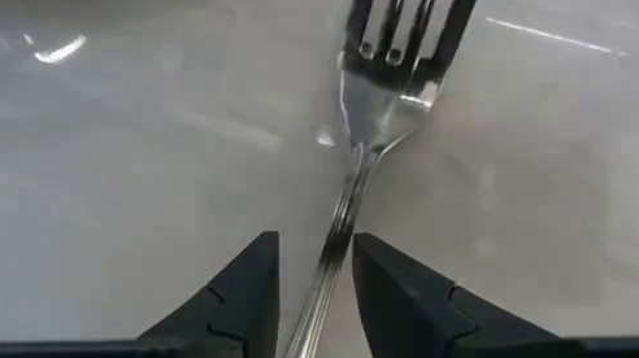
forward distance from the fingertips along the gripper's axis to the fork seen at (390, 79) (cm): 1.5
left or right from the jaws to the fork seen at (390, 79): right
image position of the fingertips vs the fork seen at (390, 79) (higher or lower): lower
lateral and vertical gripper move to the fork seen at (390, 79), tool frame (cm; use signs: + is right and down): [1.6, -4.2]
